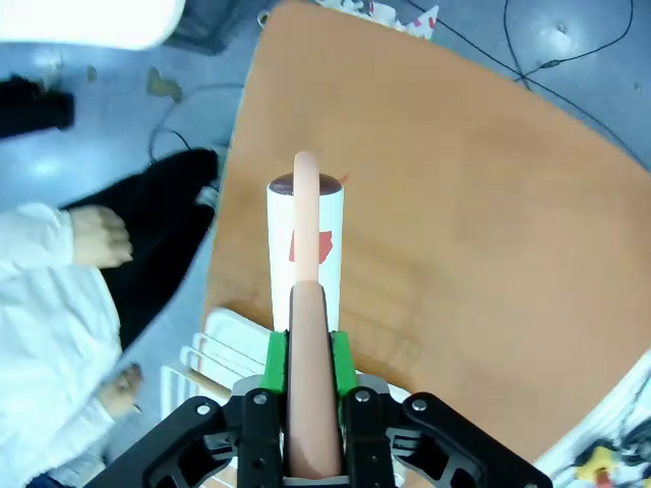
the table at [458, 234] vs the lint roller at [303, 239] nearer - the lint roller
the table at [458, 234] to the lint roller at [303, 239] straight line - 27 centimeters
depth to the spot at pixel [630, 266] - 32 centimeters
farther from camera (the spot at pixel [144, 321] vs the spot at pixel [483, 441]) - the spot at pixel [144, 321]
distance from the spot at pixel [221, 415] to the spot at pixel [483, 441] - 8 centimeters
